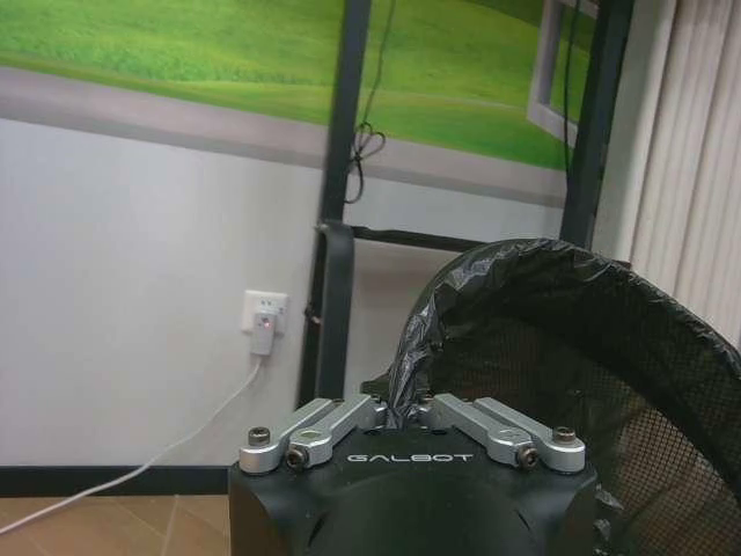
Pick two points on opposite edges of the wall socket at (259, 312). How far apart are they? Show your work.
Actual size: about 8.7 cm
Endpoints: (242, 311), (286, 315)
Size in the image = sqrt((286 - 242)^2 + (315 - 311)^2) = 44 px
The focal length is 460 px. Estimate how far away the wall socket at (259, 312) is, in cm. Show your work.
Depth = focal length * actual size / size in the image = 460 * 8.7 / 44 = 91.0 cm
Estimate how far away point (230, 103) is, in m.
0.857
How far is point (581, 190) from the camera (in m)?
0.935
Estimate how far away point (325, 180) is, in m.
0.786
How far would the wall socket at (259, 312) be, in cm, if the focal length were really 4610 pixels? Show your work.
Depth = focal length * actual size / size in the image = 4610 * 8.7 / 44 = 911.5 cm
